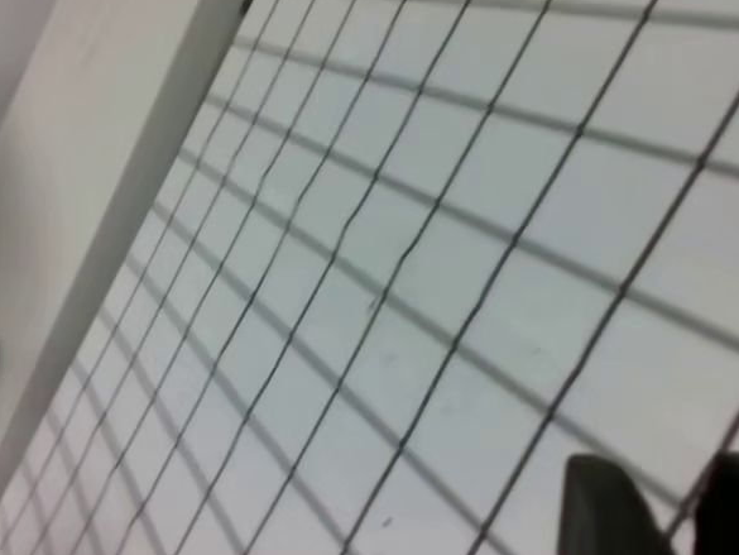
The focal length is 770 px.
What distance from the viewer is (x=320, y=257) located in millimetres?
318

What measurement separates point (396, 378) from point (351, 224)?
0.244 feet

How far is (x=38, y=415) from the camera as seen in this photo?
0.53 m

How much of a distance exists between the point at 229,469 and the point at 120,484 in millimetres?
103

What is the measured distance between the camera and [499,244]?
249mm

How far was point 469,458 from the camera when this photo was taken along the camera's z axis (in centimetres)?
23.0

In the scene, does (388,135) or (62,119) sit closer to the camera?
(388,135)

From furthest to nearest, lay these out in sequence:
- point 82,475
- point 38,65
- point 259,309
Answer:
point 38,65, point 82,475, point 259,309

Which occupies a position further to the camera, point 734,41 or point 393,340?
point 393,340

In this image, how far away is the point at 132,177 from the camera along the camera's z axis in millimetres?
513

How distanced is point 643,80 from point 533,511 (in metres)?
0.13

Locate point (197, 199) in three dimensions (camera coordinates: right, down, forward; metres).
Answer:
(-0.093, -0.042, 0.415)

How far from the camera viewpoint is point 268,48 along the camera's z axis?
41.0 cm

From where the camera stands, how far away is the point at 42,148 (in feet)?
2.20

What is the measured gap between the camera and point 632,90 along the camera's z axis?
0.755 feet

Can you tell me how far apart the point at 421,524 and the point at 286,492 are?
70mm

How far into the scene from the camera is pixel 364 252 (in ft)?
0.98

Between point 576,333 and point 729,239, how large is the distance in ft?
0.15

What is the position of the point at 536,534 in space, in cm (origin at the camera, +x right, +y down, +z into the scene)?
(4.5, 6.9, 20.6)

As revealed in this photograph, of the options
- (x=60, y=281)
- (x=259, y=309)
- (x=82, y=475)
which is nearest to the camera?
(x=259, y=309)

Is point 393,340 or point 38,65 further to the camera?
point 38,65

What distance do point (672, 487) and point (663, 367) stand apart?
0.096 ft

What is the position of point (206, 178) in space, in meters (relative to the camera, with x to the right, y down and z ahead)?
(-0.088, -0.053, 0.414)
